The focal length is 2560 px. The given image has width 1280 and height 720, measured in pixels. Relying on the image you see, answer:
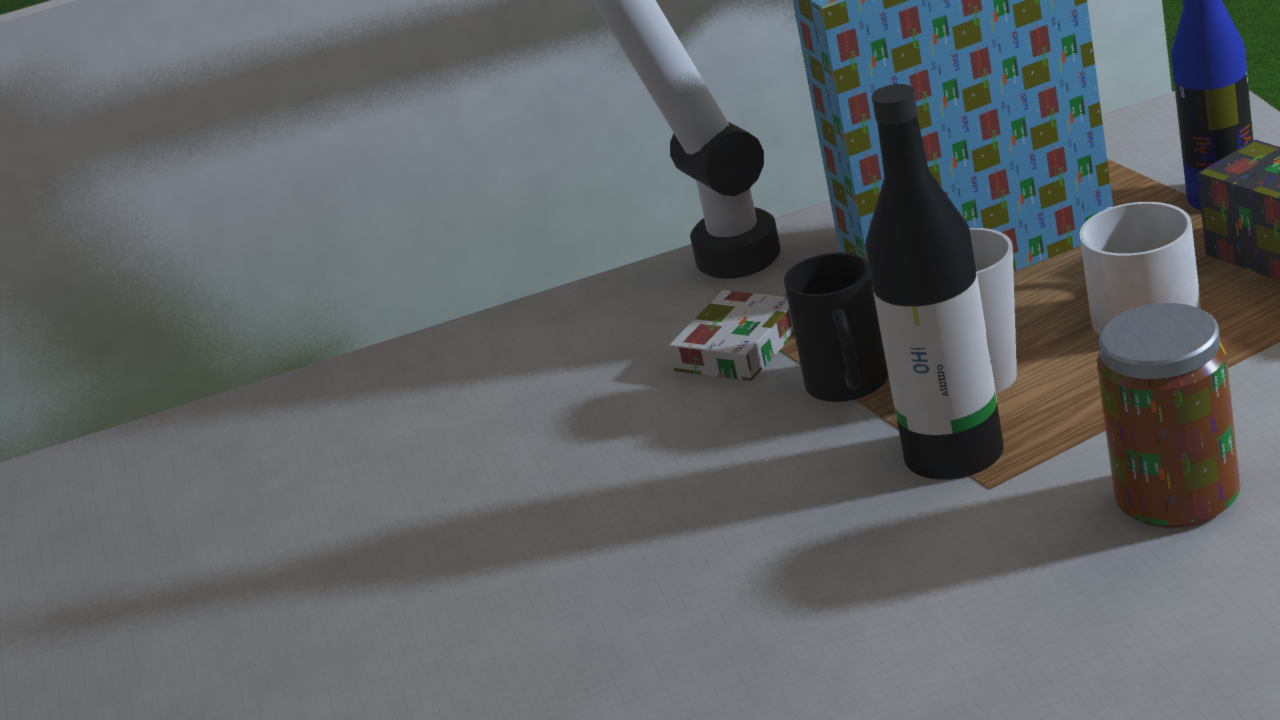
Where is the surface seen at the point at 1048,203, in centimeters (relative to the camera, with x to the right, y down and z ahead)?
(34.2, -13.1, 213.7)

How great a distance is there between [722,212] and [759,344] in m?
0.183

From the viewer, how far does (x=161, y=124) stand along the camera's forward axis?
7.556ft

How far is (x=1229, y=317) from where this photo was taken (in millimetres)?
2020

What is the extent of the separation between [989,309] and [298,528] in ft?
1.876

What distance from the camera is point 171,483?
2.138m

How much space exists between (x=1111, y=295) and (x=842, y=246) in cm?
24.4

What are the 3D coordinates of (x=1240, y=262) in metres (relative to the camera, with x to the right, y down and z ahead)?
(0.489, -0.079, 2.080)

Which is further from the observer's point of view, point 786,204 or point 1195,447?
point 786,204

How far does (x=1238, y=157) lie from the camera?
2.082m

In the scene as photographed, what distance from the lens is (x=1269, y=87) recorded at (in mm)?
4180

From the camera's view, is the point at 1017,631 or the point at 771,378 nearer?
the point at 1017,631

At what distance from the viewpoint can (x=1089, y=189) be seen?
2.148 metres

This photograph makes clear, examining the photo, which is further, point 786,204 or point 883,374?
point 786,204

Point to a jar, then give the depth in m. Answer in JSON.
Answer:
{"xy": [1168, 415], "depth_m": 1.742}

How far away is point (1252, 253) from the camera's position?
81.22 inches

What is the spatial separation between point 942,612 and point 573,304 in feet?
2.004

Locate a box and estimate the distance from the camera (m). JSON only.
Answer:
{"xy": [733, 336], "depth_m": 2.103}

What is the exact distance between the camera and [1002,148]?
2097mm
